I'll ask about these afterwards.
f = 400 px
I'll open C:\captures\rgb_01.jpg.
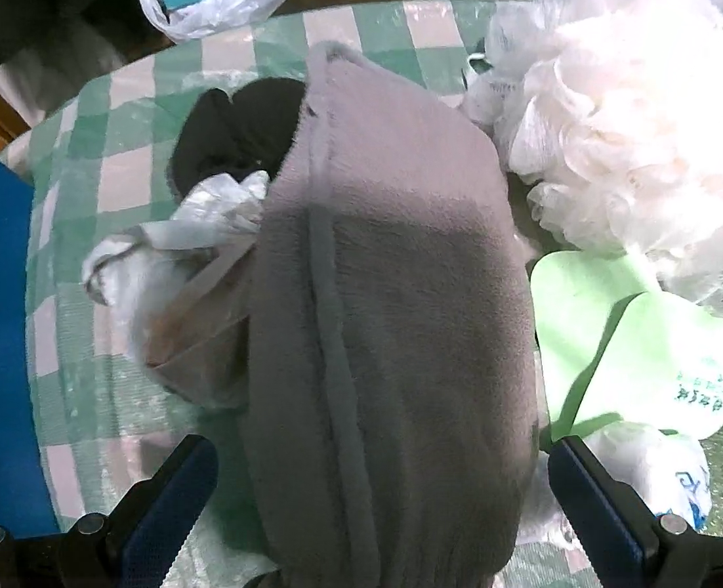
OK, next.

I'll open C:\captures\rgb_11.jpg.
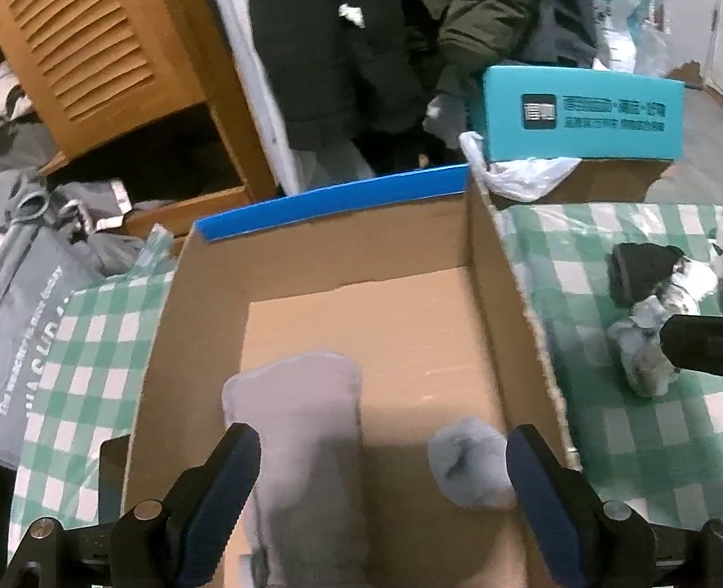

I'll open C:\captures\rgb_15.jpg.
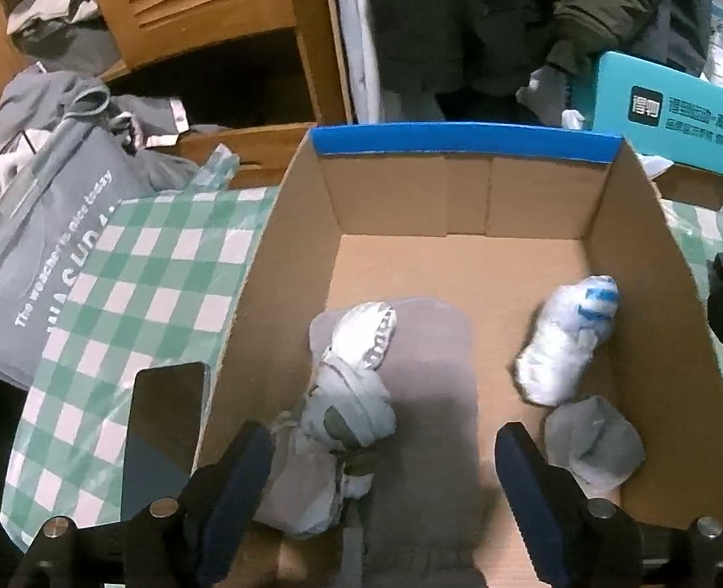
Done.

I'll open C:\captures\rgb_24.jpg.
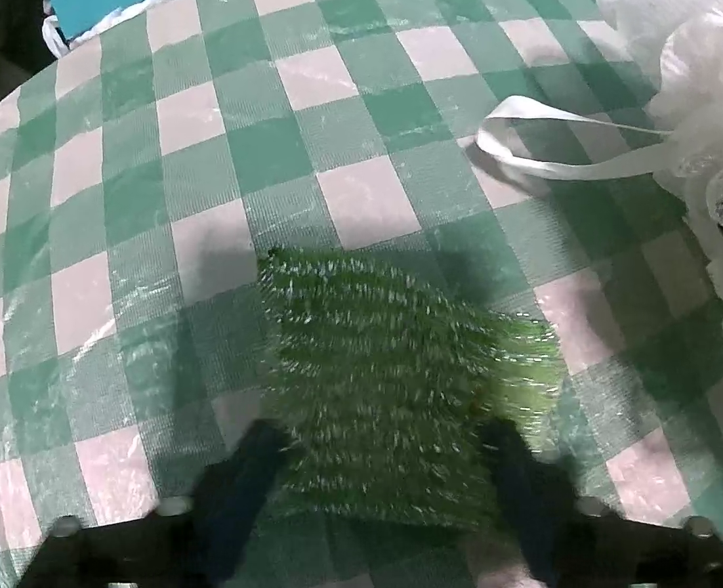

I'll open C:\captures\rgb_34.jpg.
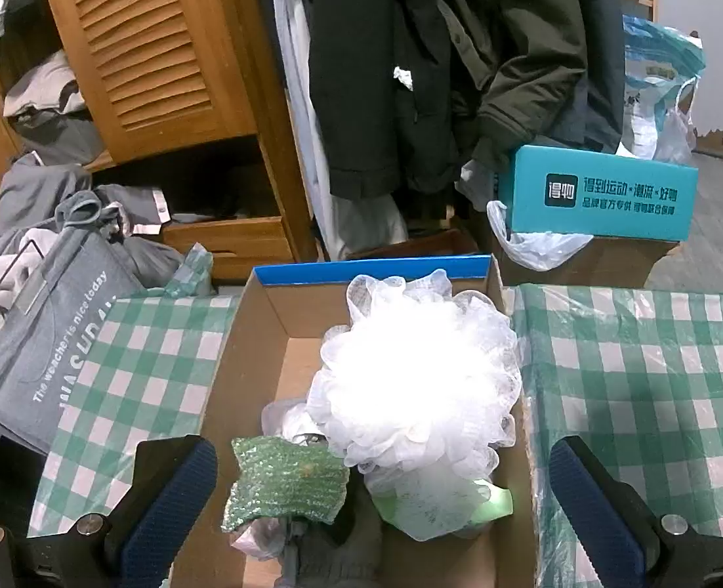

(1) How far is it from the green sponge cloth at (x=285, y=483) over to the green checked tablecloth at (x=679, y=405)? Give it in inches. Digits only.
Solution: 15.6
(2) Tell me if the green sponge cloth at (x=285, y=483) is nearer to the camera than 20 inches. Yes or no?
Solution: yes
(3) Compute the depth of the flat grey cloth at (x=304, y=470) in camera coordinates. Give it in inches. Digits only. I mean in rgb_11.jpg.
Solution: 9.3
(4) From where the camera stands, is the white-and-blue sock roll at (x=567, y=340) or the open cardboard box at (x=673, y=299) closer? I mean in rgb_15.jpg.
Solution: open cardboard box
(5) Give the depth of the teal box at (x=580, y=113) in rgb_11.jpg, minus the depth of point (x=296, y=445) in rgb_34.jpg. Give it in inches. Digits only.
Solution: 7.2
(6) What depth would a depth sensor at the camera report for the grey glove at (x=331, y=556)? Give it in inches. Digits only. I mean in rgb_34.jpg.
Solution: 9.4
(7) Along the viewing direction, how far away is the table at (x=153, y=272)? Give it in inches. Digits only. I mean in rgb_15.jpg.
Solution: 14.7
